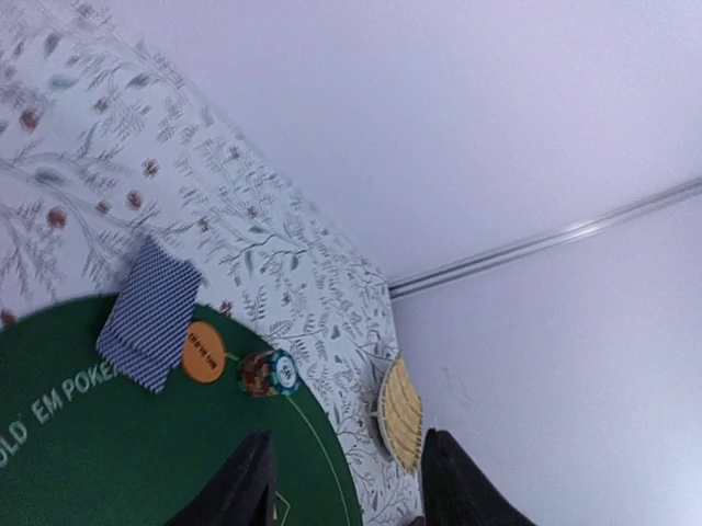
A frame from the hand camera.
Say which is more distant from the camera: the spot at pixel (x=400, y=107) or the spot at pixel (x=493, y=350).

The spot at pixel (x=493, y=350).

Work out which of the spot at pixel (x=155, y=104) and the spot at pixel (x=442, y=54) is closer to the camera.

The spot at pixel (x=155, y=104).

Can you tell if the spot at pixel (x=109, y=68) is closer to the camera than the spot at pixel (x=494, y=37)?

Yep.

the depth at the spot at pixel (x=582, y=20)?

Around 0.317 m.

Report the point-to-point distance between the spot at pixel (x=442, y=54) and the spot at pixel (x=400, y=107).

Around 0.089 m.

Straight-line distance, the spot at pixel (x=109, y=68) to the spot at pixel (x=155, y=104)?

Around 0.060 m.

